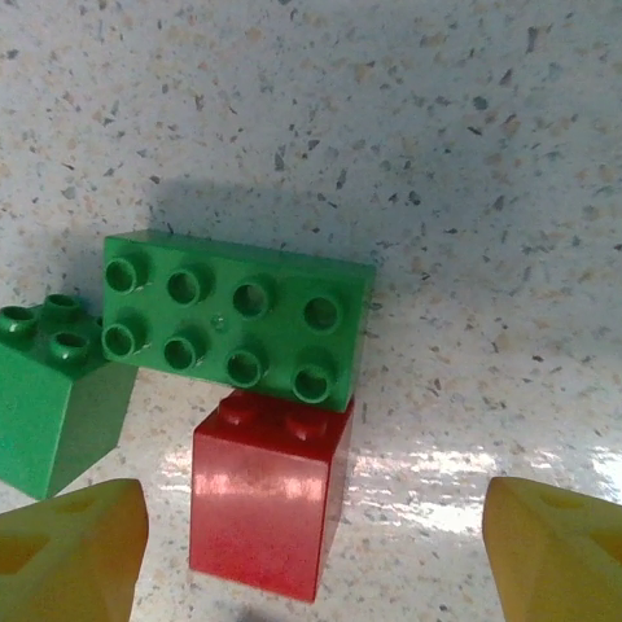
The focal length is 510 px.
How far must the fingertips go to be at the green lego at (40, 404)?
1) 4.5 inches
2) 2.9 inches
2
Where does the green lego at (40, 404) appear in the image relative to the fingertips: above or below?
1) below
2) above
2
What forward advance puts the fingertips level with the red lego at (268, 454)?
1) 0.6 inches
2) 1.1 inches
1
